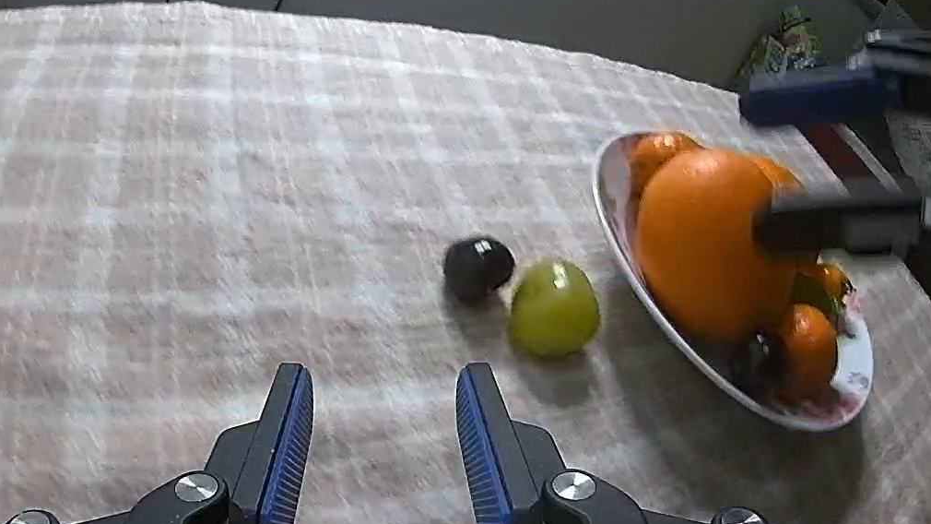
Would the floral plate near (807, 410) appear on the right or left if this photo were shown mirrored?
left

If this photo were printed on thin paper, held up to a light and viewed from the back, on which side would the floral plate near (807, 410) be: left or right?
left

